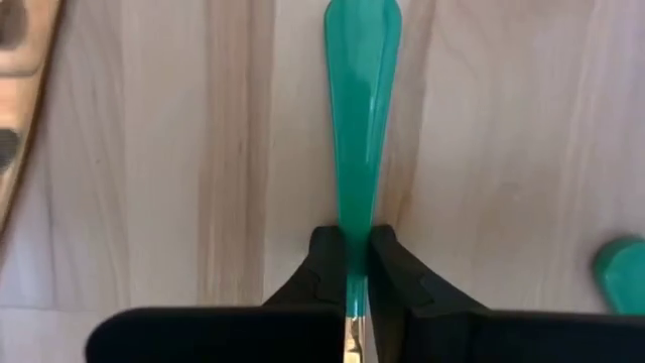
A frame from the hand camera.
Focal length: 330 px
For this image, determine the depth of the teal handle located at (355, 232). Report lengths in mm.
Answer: about 93 mm
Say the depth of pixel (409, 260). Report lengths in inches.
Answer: about 3.1 in
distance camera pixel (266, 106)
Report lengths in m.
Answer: about 0.087 m
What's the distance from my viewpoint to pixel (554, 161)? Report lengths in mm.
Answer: about 90 mm
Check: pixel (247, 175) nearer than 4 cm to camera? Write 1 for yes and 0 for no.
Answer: 0
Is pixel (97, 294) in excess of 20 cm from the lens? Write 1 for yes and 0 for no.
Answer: 0
